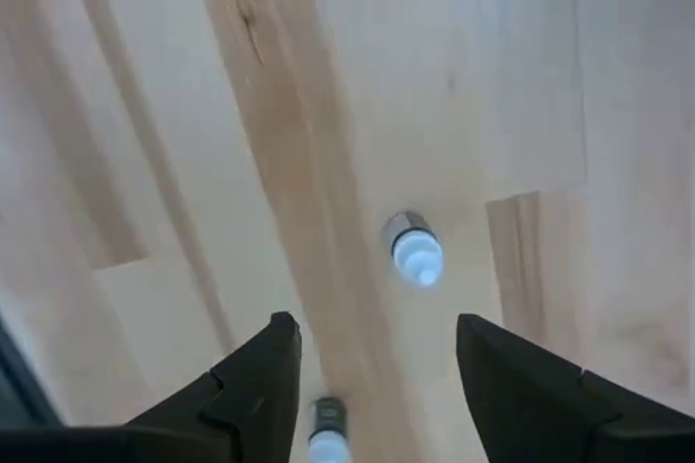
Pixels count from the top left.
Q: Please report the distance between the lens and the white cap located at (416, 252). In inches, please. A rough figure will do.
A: Roughly 6 inches from the viewpoint.
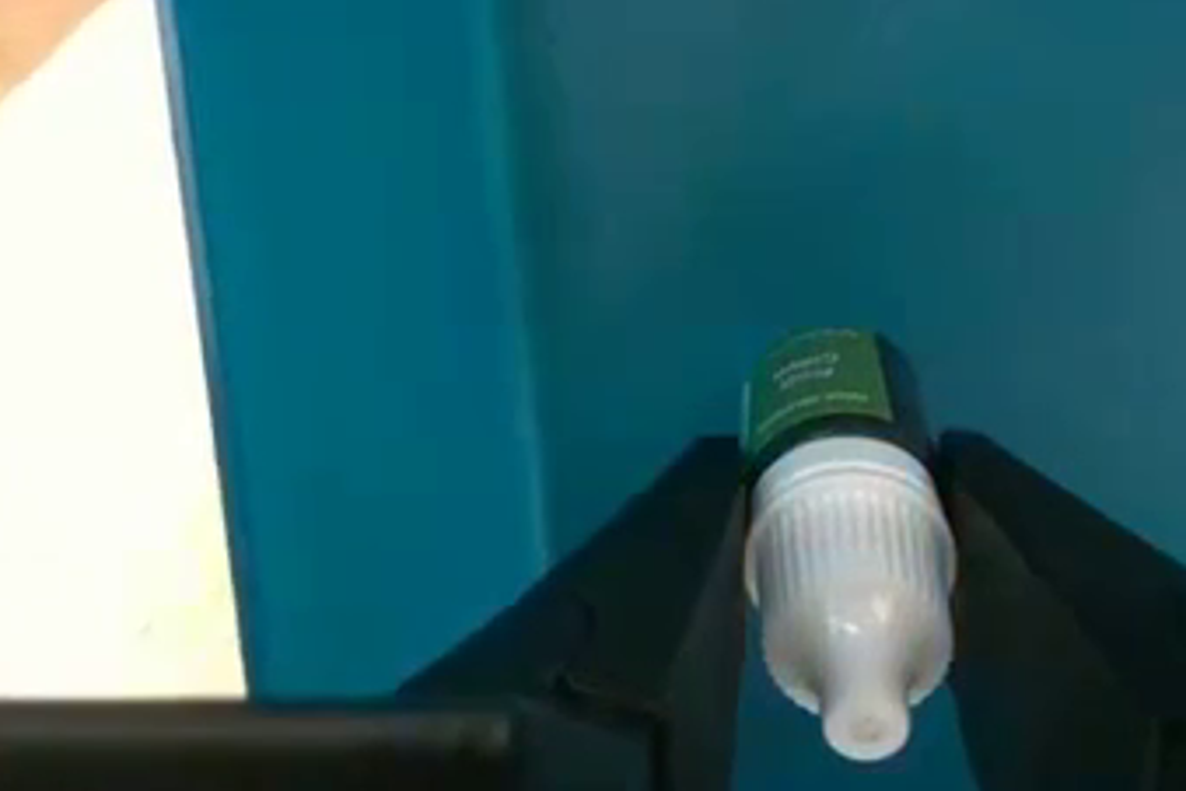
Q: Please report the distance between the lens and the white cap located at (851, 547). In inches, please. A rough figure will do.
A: Roughly 3 inches from the viewpoint.
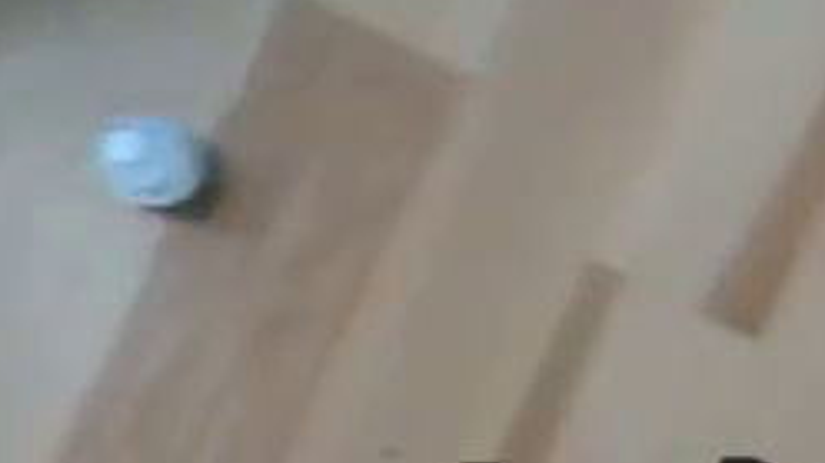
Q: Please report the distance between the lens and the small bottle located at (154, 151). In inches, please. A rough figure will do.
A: Roughly 8 inches from the viewpoint.
